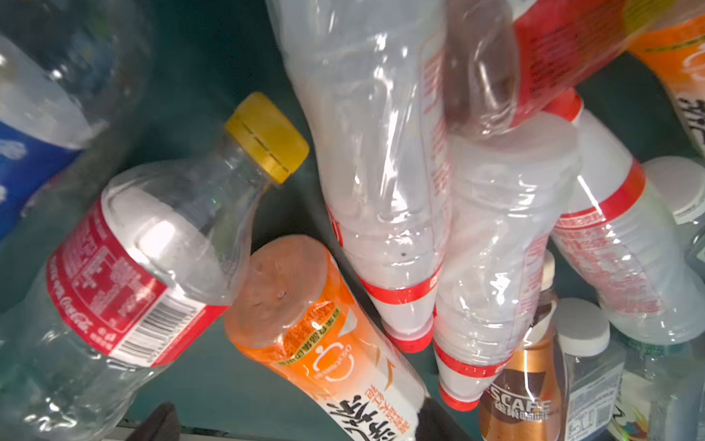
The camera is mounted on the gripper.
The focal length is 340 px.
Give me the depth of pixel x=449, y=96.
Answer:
Looks like 4.8 in.
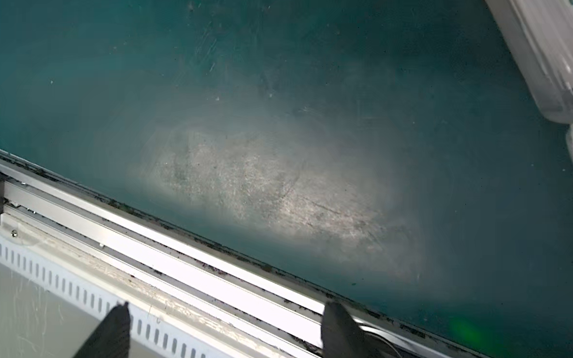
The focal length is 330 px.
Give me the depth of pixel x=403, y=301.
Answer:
Looks like 11.4 in.
